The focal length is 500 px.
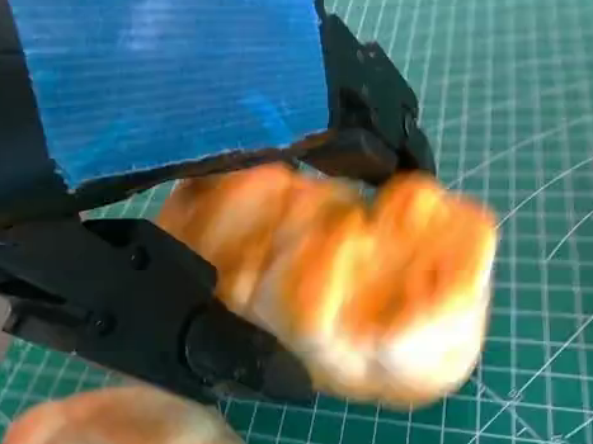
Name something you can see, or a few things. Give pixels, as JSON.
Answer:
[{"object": "bread roll", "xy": [351, 280]}]

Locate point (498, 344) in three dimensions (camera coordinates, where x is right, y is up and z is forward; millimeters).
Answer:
(65, -39, 154)

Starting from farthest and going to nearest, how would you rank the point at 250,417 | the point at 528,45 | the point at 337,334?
the point at 528,45 → the point at 250,417 → the point at 337,334

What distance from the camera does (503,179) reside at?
0.193 metres

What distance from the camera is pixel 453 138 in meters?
0.212

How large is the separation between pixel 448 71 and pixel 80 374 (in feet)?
0.685

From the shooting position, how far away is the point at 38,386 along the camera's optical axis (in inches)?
7.49

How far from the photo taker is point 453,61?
0.802 ft

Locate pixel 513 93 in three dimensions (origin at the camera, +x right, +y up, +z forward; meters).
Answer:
(0.099, 0.059, 0.220)

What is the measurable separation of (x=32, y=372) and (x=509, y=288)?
7.04 inches

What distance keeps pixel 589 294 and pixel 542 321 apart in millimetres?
19

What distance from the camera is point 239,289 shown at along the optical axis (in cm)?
11.6

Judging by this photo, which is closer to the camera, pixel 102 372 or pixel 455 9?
pixel 102 372

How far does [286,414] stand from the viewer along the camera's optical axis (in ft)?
0.522

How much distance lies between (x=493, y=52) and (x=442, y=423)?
0.597 feet

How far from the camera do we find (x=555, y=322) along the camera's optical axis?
0.153 metres

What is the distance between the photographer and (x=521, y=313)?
15.8 cm

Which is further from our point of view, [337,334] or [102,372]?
[102,372]
